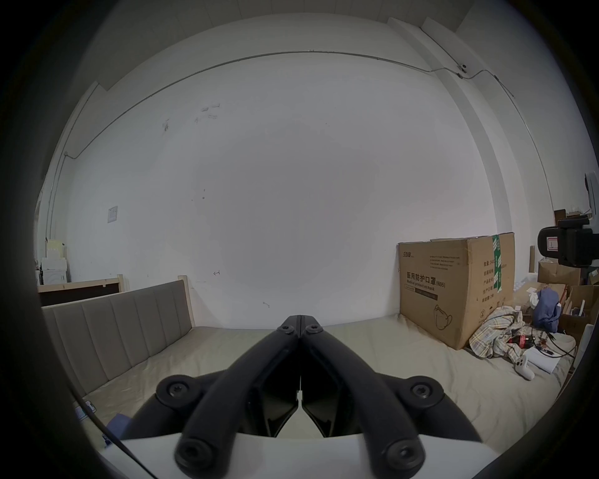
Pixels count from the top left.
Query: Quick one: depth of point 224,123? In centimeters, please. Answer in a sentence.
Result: Point 224,123 lies at roughly 117.1 cm from the camera.
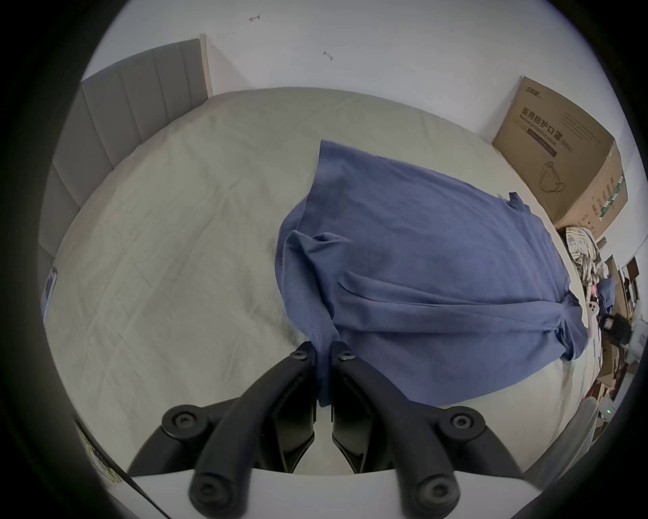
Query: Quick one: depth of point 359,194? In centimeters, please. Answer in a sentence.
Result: Point 359,194 lies at roughly 22.7 cm from the camera.
